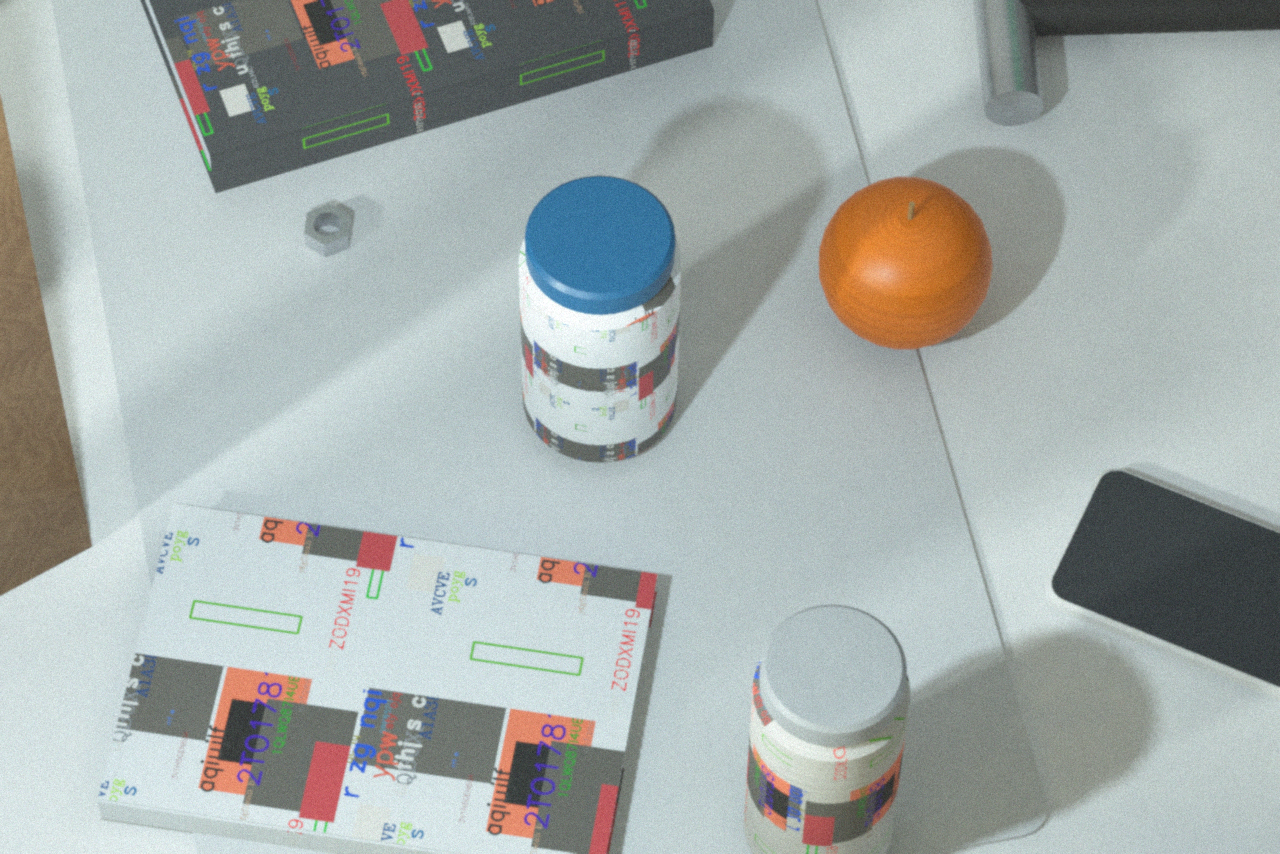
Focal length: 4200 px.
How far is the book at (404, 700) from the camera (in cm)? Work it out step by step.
Real span ≈ 20.6 cm
Edges: (133, 661), (630, 733)
Span in the image = √((630 - 133)² + (733 - 661)²) = 502 px
Distance = focal length × real span / span in the image = 4200 × 20.6 / 502 = 172.4 cm
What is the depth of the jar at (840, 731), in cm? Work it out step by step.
Real span ≈ 5.9 cm
Edges: (750, 726), (904, 736)
Span in the image = √((904 - 750)² + (736 - 726)²) = 154 px
Distance = focal length × real span / span in the image = 4200 × 5.9 / 154 = 160.9 cm
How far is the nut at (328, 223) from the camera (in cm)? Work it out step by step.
Real span ≈ 2.4 cm
Edges: (324, 256), (331, 204)
Span in the image = √((331 - 324)² + (256 - 204)²) = 52 px
Distance = focal length × real span / span in the image = 4200 × 2.4 / 52 = 193.8 cm
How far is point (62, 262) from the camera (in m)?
1.84
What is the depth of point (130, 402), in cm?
180.4
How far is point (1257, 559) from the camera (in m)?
1.76
